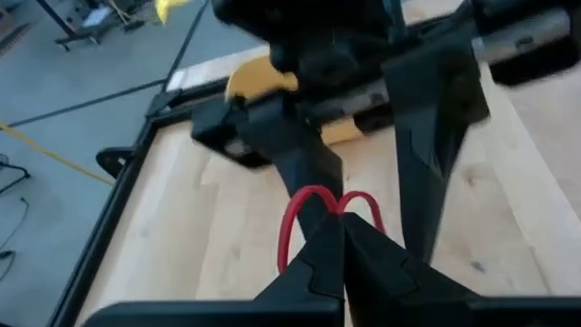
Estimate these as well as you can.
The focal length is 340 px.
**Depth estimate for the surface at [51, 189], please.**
226.2 cm

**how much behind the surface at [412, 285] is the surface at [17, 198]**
227.7 cm

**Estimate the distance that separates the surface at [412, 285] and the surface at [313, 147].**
11.4 cm

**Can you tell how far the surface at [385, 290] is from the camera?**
6.1 cm

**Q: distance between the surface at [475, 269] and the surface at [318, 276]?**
27.9 cm

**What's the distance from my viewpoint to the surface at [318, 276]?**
6.5 cm

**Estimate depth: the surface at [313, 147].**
17.0 cm

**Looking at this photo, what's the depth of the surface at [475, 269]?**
28.6 cm

